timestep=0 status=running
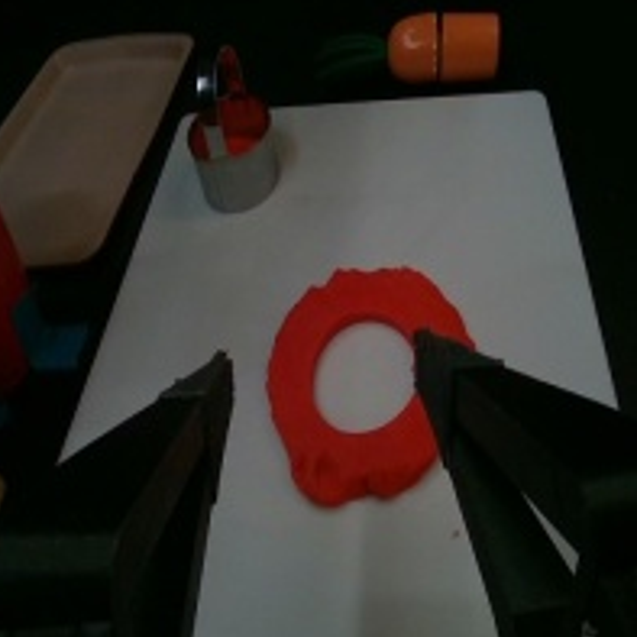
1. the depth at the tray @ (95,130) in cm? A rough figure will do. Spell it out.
forty-one centimetres
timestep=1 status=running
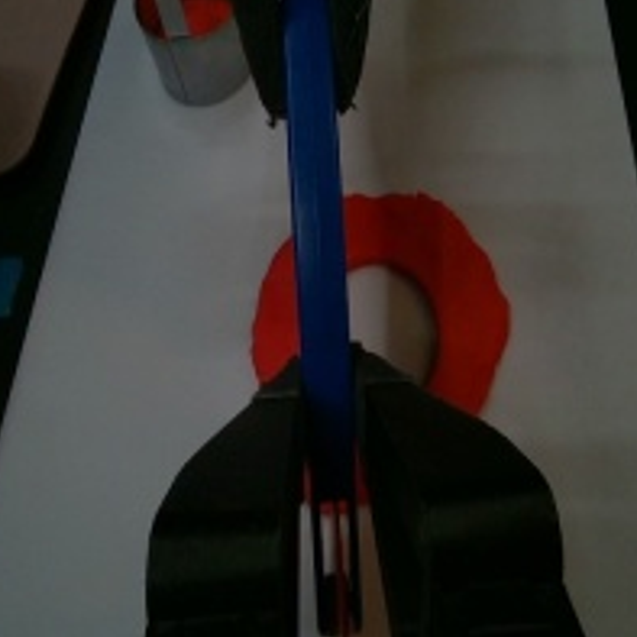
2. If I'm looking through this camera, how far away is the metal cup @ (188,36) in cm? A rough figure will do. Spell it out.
twenty-three centimetres
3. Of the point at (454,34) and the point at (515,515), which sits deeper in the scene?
the point at (454,34)
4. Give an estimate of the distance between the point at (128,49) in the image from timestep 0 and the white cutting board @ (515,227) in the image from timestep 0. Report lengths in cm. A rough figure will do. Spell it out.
thirty-seven centimetres
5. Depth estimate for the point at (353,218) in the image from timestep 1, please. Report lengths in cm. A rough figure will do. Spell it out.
twenty-two centimetres
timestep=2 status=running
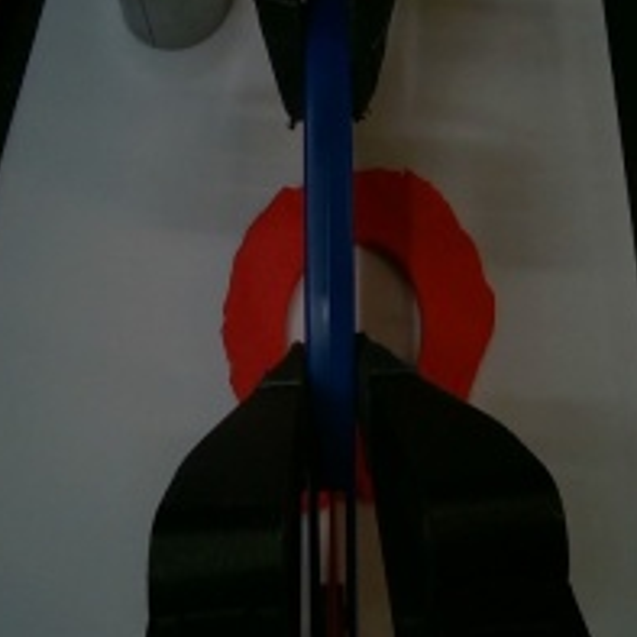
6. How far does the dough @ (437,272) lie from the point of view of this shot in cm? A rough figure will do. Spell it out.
twenty centimetres
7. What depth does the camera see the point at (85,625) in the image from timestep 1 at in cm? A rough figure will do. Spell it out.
nineteen centimetres
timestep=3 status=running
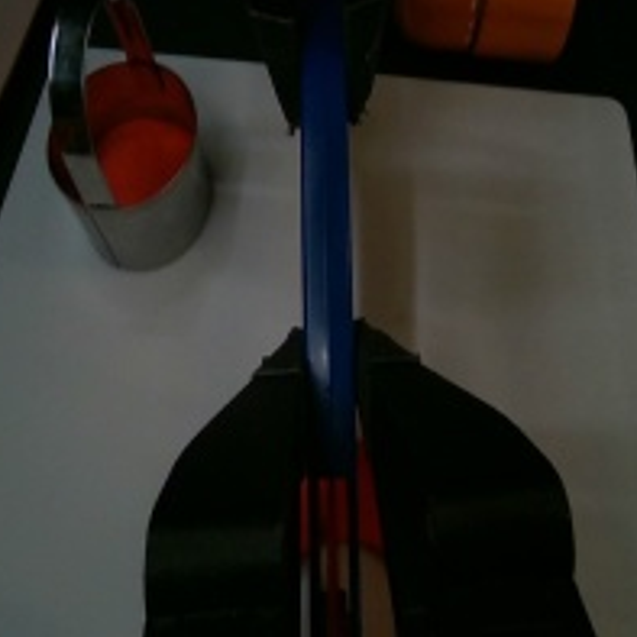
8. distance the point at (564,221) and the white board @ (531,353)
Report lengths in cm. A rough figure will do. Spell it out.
four centimetres
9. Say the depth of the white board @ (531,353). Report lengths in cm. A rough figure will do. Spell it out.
eighteen centimetres
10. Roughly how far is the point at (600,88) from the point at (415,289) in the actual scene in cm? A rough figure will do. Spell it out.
eleven centimetres
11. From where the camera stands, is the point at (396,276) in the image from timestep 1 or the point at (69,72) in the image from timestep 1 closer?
the point at (396,276) in the image from timestep 1
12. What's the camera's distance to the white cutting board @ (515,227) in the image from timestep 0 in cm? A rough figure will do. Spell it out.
twenty-nine centimetres
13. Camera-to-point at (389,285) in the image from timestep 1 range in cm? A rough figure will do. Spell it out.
twenty-two centimetres
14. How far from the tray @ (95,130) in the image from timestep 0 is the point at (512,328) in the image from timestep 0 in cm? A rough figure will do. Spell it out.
thirty-four centimetres
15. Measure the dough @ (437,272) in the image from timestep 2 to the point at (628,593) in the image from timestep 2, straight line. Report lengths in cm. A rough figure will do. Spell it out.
eleven centimetres
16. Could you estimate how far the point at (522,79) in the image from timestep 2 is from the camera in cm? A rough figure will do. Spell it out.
twenty-three centimetres
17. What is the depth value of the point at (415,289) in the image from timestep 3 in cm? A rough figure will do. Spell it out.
eighteen centimetres
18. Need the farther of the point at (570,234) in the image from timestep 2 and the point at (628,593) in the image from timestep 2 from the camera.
the point at (570,234) in the image from timestep 2
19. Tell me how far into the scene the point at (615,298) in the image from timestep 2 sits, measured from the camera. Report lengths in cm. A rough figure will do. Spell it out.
twenty centimetres
